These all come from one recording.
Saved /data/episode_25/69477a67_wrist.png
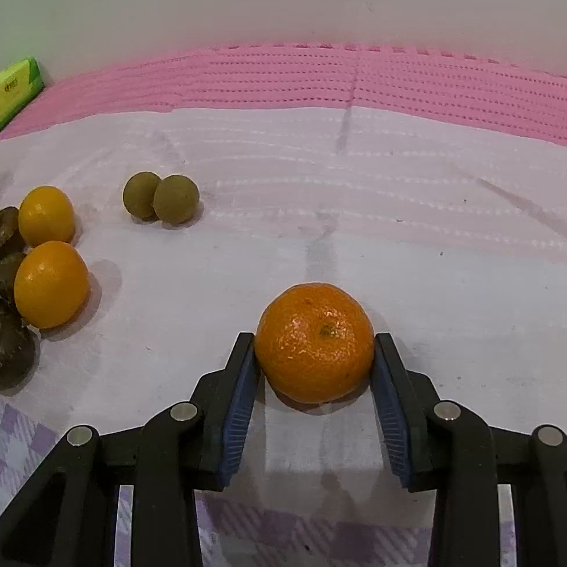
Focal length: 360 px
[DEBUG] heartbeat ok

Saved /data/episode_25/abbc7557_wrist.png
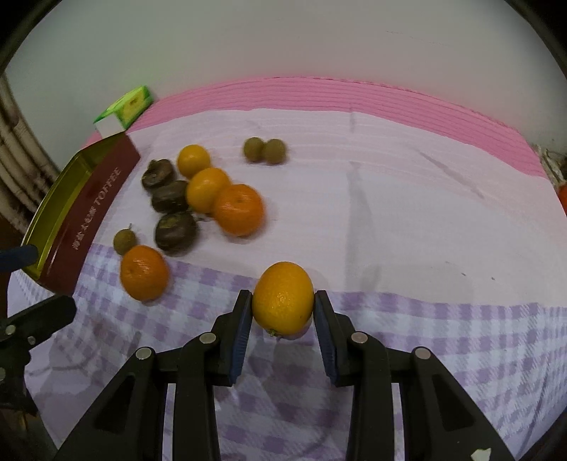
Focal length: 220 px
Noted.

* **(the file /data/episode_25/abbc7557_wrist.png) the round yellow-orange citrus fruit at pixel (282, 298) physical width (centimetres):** 3.2
